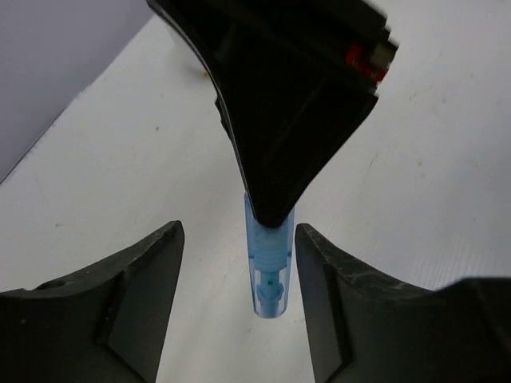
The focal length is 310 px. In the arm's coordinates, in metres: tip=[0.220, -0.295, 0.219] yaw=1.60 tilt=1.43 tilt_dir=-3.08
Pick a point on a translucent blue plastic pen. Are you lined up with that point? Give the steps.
Translucent blue plastic pen: at (270, 245)
Where the gripper would land, going straight down: (253, 251)
Error right in the picture ≈ 0.010 m
Error up in the picture ≈ 0.002 m
Picture right, in the arm's axes = (cos(yaw), sin(yaw)) = (cos(1.60), sin(1.60)) = (-0.029, 1.000)
Picture up, in the arm's axes = (-sin(yaw), cos(yaw)) = (-1.000, -0.029)
Move = error right × picture right + error up × picture up = 0.010 × (-0.029, 1.000) + 0.002 × (-1.000, -0.029) = (-0.002, 0.010) m
New position = tip + move = (0.220, -0.295) + (-0.002, 0.010) = (0.218, -0.285) m
Distance to move = √((-0.002)² + 0.010²) = 0.010 m
Lined up (within 0.02 m)? 0.010 < 0.02, so yes
